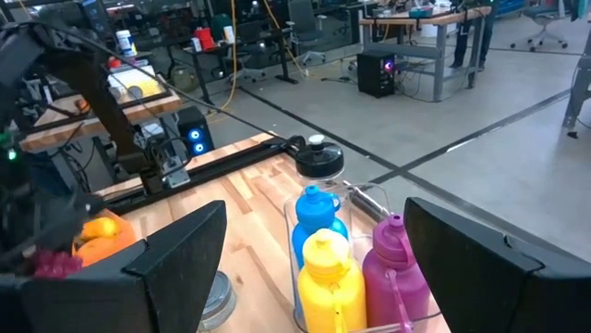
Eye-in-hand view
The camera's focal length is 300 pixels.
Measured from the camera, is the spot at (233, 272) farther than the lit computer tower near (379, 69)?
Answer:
no
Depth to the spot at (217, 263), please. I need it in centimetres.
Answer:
9.8 centimetres
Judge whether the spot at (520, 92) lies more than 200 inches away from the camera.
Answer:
no
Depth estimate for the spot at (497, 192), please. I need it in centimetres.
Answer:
193.9 centimetres
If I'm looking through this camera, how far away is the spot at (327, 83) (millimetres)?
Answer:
4454 millimetres
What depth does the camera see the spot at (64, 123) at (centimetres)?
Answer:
147.6 centimetres
